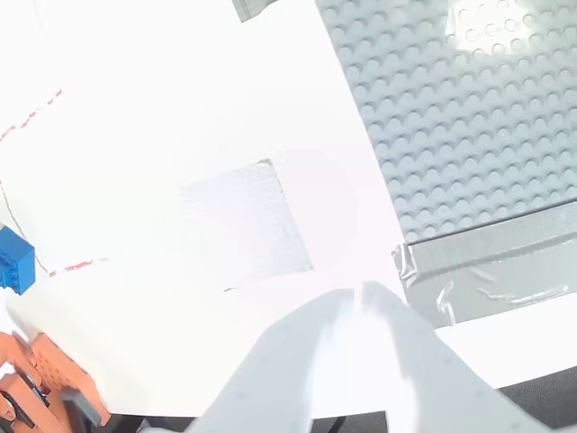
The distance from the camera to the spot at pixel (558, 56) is 16.1 centimetres.
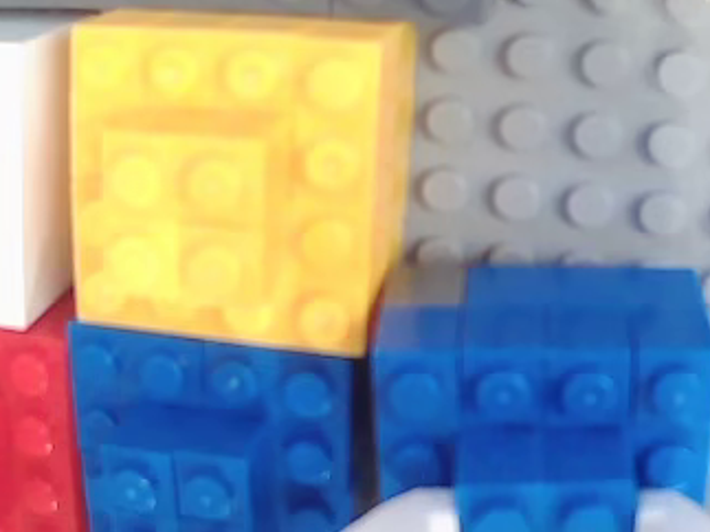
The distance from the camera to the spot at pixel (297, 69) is 11.3 centimetres.
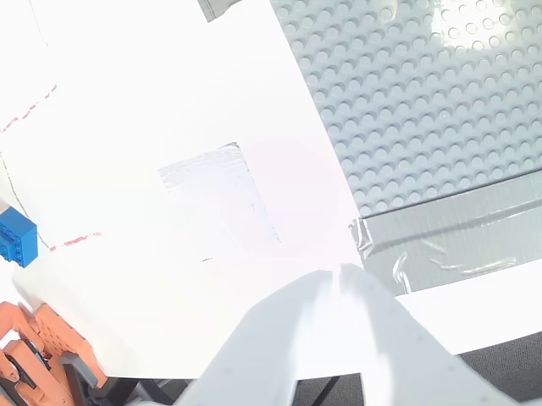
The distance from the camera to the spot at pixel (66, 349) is 32.3 centimetres.
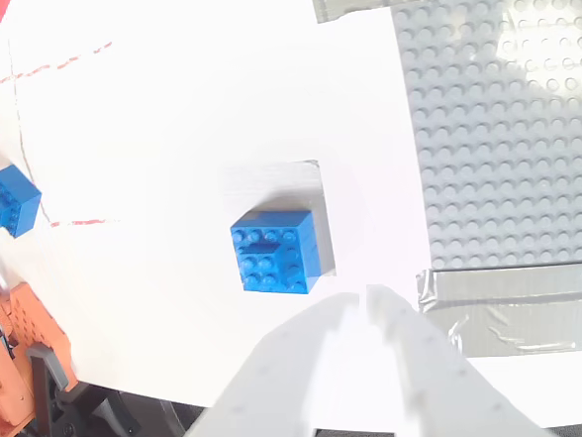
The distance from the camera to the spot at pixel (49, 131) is 28.5 centimetres.
